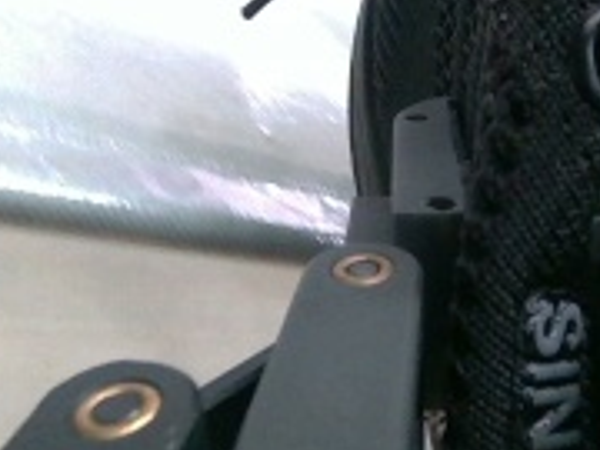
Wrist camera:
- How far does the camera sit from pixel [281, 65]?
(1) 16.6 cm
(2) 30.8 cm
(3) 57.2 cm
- 3
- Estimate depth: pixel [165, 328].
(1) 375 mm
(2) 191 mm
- 1
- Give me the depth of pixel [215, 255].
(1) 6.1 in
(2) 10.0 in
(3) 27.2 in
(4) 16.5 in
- 4
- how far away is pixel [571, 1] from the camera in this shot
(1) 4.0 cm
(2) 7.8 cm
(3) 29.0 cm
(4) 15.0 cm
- 2
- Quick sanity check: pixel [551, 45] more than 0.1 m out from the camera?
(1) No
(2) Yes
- 1
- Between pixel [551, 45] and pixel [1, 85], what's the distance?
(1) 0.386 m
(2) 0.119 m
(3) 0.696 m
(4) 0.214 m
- 1
